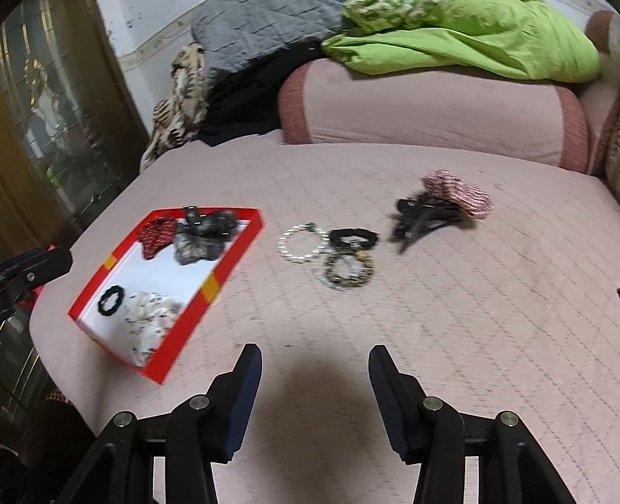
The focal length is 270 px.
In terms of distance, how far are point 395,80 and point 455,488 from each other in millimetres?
647

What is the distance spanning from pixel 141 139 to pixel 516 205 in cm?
145.3

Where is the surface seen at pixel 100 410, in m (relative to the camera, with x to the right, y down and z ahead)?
(-0.257, 0.181, 0.209)

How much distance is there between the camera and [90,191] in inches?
34.99

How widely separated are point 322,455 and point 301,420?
1.36 inches

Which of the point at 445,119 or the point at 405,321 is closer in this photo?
the point at 405,321

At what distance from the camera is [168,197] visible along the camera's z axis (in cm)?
57.1

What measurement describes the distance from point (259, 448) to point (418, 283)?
8.67 inches

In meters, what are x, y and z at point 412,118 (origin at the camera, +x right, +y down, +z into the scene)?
(0.223, -0.300, 0.514)

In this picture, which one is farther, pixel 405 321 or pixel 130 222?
pixel 130 222

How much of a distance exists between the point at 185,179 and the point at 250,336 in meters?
0.518

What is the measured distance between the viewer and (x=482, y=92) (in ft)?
1.369

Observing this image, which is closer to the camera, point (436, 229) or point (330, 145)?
point (436, 229)

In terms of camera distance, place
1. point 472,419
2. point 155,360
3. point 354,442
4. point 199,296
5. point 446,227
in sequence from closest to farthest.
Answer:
point 472,419 → point 354,442 → point 155,360 → point 199,296 → point 446,227

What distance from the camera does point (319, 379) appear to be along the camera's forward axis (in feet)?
0.691

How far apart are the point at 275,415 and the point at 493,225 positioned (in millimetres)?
343

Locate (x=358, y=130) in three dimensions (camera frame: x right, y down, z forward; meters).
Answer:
(0.112, -0.287, 0.582)

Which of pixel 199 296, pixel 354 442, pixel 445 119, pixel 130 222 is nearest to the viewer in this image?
pixel 354 442

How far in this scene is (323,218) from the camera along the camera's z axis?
0.377m

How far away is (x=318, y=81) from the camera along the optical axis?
0.567m

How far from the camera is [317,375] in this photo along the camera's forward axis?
0.704 ft

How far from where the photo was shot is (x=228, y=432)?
0.207 ft

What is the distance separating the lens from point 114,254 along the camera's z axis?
394 mm
